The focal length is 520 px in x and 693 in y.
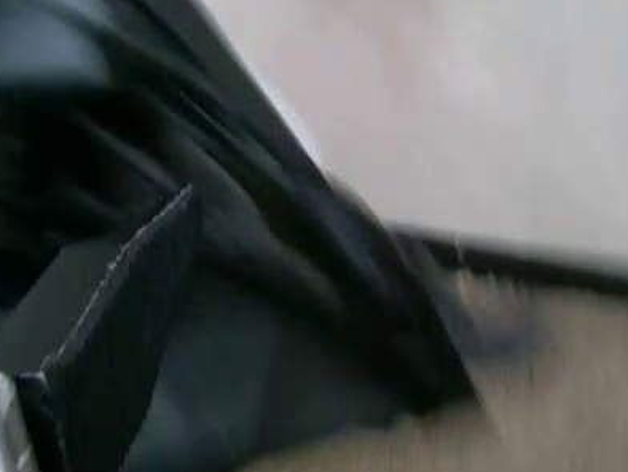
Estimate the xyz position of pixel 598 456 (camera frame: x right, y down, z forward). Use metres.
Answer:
(0.327, 0.191, 0.576)

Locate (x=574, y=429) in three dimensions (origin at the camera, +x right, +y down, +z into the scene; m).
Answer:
(0.309, 0.172, 0.595)

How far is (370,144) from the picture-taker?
25.49 inches

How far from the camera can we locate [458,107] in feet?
1.882

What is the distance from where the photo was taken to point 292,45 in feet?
1.951

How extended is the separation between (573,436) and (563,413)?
0.022 meters

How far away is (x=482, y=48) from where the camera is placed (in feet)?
1.708

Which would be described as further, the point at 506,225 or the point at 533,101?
the point at 506,225

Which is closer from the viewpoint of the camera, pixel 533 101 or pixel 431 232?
pixel 533 101

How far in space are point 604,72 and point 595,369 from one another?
0.960 ft

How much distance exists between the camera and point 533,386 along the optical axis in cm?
62.9

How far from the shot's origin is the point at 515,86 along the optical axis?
0.535m

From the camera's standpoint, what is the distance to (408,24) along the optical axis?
53.3 centimetres

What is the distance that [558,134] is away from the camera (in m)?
0.552

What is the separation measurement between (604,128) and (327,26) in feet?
1.031

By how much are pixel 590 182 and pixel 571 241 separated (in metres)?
0.082
